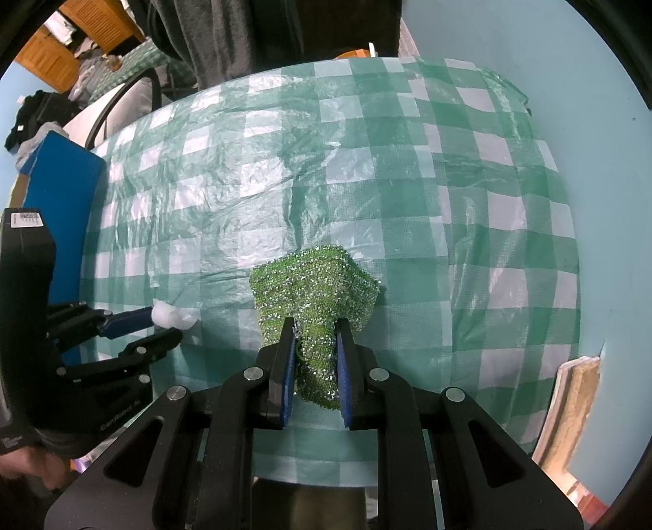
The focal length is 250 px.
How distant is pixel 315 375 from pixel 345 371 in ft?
0.086

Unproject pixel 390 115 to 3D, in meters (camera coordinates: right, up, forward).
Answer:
(0.061, 0.122, 0.174)

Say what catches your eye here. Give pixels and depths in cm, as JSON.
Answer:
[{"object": "glittery green scrubbing cloth", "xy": [313, 285], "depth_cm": 12.3}]

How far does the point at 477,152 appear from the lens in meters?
0.156

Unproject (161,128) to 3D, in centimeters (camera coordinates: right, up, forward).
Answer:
(-18.0, 15.9, 22.2)

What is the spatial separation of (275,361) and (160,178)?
22.5 centimetres

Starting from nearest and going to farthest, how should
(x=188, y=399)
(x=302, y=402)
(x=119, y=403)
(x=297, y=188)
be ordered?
1. (x=188, y=399)
2. (x=119, y=403)
3. (x=302, y=402)
4. (x=297, y=188)

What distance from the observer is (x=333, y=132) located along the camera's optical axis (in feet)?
0.592

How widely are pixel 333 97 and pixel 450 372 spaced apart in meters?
0.236

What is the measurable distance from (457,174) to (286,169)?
130 millimetres

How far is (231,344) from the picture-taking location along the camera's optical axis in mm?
173

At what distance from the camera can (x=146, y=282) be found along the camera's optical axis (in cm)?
19.6

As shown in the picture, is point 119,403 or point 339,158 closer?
point 119,403

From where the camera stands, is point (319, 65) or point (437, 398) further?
point (319, 65)

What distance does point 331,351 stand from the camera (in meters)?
0.103

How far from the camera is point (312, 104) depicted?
0.188 metres

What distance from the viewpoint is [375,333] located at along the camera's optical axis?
156mm

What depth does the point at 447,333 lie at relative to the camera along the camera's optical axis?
147 mm
